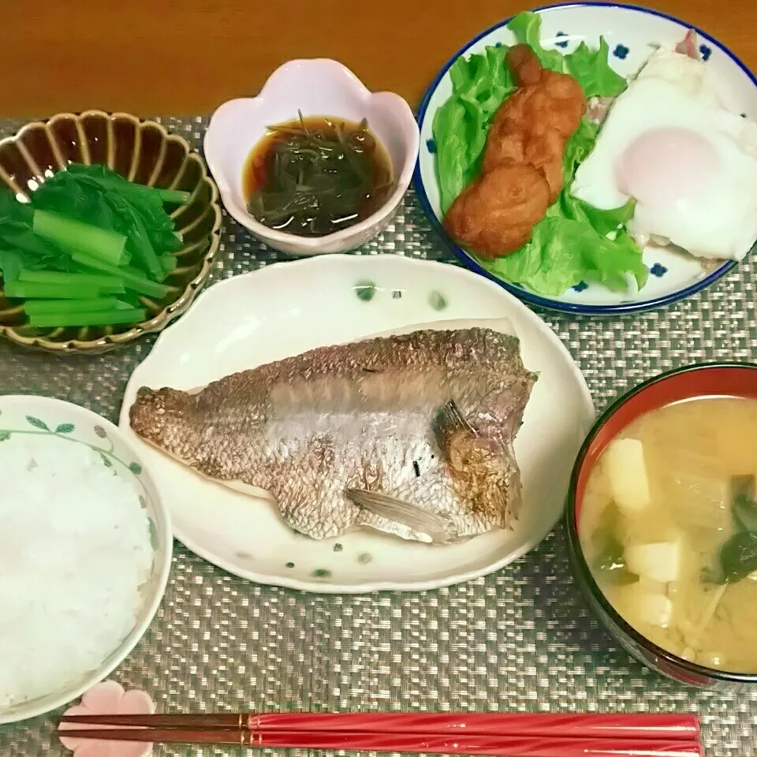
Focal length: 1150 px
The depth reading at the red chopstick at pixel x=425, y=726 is 0.408 m.
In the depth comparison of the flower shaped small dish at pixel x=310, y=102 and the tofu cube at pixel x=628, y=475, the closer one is the tofu cube.
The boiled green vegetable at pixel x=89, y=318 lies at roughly 0.463 m from the camera.
